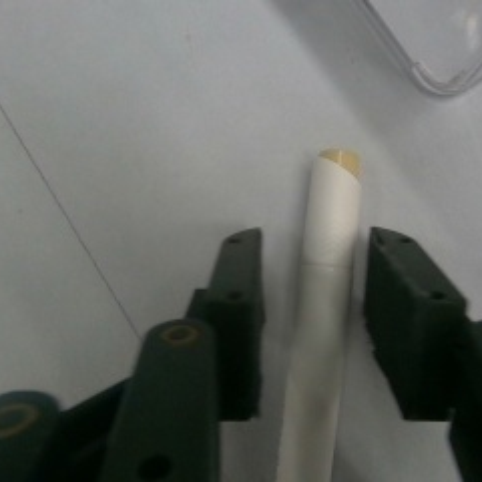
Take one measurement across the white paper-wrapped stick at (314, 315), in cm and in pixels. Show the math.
Real span ~ 1.1 cm
Endpoints: (298, 314), (346, 319)
Span in pixels = sqrt((346 - 298)**2 + (319 - 314)**2) = 48 px
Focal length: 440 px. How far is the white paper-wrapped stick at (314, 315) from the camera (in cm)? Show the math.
Depth = focal length * real span / span in pixels = 440 * 1.1 / 48 = 10.1 cm
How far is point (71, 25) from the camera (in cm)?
12.1
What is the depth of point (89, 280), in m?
0.11
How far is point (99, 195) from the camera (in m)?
0.12
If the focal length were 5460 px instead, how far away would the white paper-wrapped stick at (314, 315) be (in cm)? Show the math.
Depth = focal length * real span / span in pixels = 5460 * 1.1 / 48 = 125.1 cm
